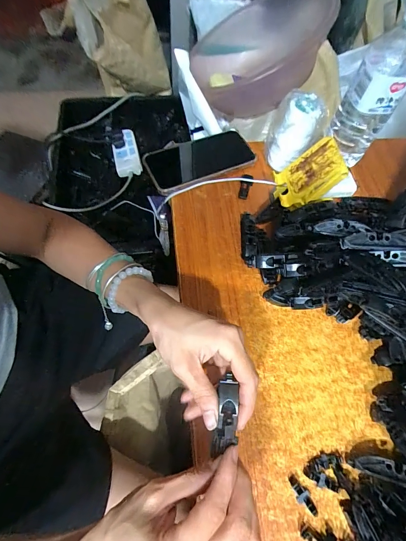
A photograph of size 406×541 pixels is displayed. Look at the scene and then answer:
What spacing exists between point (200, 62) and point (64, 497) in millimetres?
993

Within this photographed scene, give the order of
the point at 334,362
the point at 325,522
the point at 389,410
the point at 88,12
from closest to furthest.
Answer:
1. the point at 325,522
2. the point at 389,410
3. the point at 334,362
4. the point at 88,12

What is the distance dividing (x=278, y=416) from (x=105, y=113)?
1.04 metres

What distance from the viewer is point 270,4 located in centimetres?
79.9

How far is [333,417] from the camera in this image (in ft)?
1.04

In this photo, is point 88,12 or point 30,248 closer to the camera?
point 30,248

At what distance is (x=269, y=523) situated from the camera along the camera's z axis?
0.27 meters

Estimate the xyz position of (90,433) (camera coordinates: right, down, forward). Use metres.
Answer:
(-0.177, 0.255, 0.459)

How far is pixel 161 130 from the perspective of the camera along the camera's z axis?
1.02 m

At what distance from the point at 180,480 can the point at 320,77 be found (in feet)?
2.49

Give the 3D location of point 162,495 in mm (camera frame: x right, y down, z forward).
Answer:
(-28, 159, 207)

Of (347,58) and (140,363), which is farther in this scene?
(347,58)

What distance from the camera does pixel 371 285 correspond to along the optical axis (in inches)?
12.58

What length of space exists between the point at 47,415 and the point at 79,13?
0.96 m

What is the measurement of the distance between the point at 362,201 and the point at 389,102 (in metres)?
0.13

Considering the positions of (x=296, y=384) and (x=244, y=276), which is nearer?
(x=296, y=384)

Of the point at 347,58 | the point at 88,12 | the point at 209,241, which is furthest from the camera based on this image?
the point at 347,58

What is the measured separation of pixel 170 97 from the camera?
1040 mm

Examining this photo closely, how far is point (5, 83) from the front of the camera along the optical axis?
61.33 inches

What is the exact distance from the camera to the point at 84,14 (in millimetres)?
783

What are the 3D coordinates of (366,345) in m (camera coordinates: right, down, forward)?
(0.199, 0.091, 0.355)

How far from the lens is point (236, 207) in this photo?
0.44 metres

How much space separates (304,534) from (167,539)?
6.45 inches
